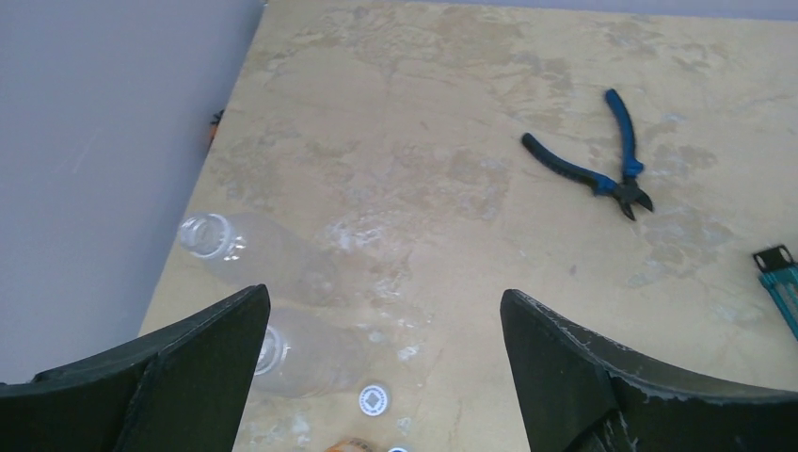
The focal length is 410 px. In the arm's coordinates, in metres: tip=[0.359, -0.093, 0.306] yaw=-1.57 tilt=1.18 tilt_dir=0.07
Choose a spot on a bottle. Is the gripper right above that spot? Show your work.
Bottle: at (250, 251)
Where the gripper would land: (444, 343)
Gap right in the picture ≈ -0.131 m
Gap up in the picture ≈ 0.057 m
Picture right, in the arm's axes = (cos(yaw), sin(yaw)) = (cos(-1.57), sin(-1.57)) = (0.001, -1.000)
Picture up, in the arm's axes = (-sin(yaw), cos(yaw)) = (1.000, 0.001)
Move = gap right × picture right + gap up × picture up = -0.131 × (0.001, -1.000) + 0.057 × (1.000, 0.001) = (0.057, 0.131) m
Target = tip + move = (0.359, -0.093) + (0.057, 0.131) = (0.416, 0.038) m
Distance to move = √(0.057² + 0.131²) = 0.143 m
Lined up (within 0.02 m)? 0.143 ≥ 0.02, so no
